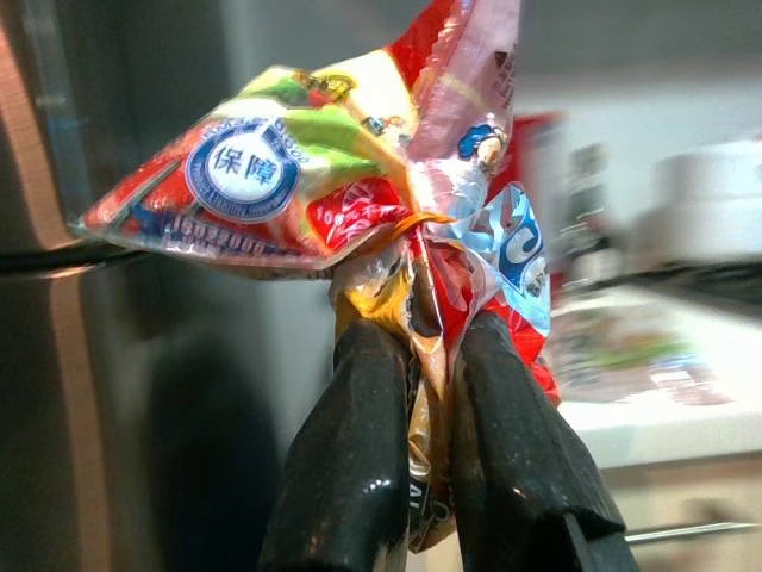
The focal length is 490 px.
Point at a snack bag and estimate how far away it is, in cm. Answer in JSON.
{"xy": [353, 169], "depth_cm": 9.7}
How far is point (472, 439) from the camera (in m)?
0.067
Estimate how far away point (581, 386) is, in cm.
38.9
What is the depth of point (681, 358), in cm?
38.2
